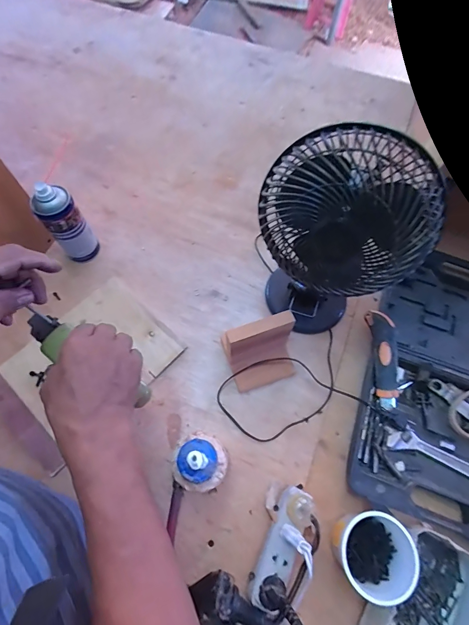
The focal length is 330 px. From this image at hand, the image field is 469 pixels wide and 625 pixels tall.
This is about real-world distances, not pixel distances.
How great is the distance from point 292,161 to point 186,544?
0.53 metres

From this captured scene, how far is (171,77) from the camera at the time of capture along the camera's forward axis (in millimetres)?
806

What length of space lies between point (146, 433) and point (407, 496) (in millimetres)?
399

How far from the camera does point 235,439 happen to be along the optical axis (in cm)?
52.3

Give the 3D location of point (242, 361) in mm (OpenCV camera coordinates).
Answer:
(13, 83, 557)

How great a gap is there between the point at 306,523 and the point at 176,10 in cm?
270.4

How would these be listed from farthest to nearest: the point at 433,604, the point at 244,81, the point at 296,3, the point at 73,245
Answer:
1. the point at 296,3
2. the point at 244,81
3. the point at 73,245
4. the point at 433,604

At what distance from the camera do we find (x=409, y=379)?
1.863 feet

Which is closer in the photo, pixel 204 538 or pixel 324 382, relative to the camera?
pixel 204 538

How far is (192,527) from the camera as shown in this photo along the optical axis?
47.4cm

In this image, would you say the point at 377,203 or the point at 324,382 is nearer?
the point at 377,203

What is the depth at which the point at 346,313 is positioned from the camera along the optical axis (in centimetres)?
61.9

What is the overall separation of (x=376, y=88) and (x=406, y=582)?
1013mm

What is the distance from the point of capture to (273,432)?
0.53m

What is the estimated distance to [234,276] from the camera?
64.5cm

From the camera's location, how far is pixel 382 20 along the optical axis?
2085mm

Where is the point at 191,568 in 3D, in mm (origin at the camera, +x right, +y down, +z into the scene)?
(-58, 347, 449)

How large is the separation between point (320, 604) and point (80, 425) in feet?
1.39

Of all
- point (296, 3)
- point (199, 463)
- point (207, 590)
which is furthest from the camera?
point (296, 3)

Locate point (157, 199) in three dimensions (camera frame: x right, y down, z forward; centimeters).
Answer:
(-16.4, -24.1, 70.4)

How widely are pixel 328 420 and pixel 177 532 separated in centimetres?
28.1

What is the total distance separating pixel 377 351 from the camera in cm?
54.4

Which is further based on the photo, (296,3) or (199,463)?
(296,3)
